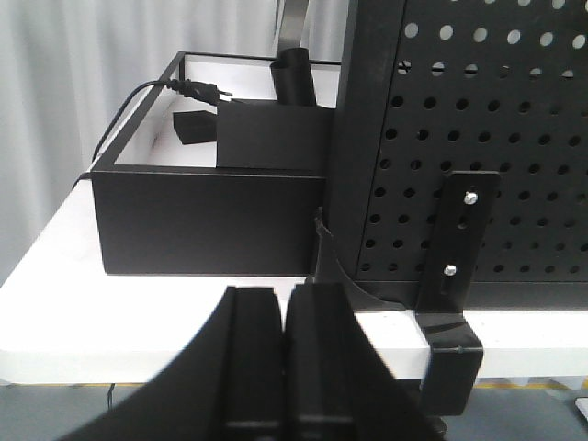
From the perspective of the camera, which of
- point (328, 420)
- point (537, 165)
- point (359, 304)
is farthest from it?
point (359, 304)

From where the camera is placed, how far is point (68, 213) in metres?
0.350

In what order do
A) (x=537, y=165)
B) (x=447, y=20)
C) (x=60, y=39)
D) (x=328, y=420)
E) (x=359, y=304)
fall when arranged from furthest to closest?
(x=60, y=39), (x=359, y=304), (x=537, y=165), (x=447, y=20), (x=328, y=420)

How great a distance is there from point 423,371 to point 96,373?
0.180 metres

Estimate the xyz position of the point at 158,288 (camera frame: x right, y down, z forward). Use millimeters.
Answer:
(-77, 54, 279)

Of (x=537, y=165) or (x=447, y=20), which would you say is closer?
(x=447, y=20)

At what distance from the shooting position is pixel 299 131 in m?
0.270

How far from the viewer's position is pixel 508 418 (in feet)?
4.092

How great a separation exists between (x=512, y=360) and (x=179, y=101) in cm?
38.9

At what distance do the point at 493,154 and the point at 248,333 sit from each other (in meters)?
0.191

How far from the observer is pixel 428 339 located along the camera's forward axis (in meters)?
0.255

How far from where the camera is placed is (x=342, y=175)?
0.233 metres

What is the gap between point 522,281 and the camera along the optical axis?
0.273 m

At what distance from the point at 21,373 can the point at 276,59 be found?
1.503 feet

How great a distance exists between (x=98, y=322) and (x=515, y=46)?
0.836 ft

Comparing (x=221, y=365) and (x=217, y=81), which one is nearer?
(x=221, y=365)

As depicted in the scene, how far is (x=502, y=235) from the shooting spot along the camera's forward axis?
256 millimetres

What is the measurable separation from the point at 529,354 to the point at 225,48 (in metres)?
0.811

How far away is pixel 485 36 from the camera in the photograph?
20.7 cm

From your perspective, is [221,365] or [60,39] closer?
[221,365]

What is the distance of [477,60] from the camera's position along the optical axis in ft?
0.696

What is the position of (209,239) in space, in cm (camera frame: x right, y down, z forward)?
(-4.6, 2.4, 27.9)

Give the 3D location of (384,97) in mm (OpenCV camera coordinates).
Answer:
(48, -49, 216)
